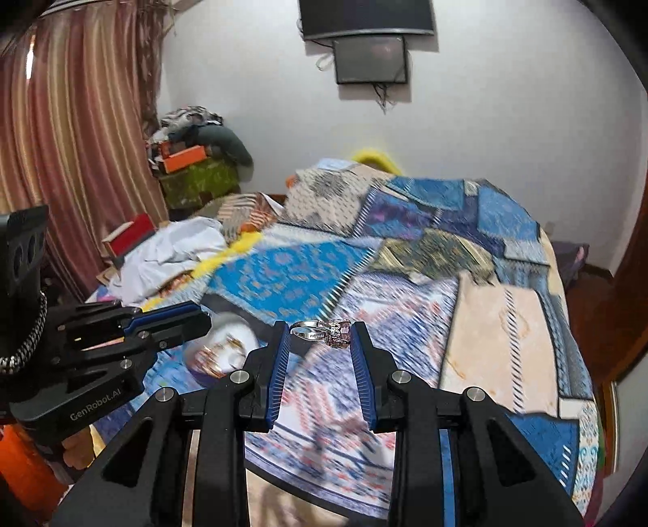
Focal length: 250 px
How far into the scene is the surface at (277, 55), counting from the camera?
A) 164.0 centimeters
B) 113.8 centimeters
B
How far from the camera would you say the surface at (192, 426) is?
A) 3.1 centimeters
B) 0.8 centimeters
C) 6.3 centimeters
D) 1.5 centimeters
C
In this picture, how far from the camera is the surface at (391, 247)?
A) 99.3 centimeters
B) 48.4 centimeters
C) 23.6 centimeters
B
